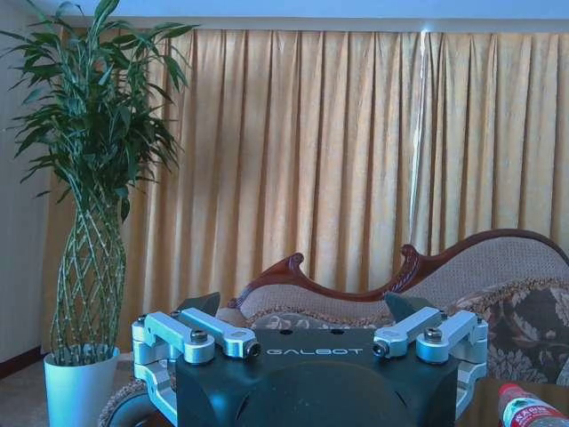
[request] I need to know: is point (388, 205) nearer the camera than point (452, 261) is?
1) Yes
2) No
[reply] 2
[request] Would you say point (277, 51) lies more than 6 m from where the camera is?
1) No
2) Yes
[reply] 1
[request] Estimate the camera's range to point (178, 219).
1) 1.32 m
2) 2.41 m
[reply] 2
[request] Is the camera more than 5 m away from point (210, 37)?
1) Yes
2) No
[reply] 2
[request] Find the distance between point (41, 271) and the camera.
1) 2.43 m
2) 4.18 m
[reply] 1
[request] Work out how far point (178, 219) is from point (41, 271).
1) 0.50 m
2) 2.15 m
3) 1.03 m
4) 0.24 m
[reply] 3
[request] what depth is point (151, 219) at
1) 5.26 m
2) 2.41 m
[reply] 2
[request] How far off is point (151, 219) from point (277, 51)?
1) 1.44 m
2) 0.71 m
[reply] 1
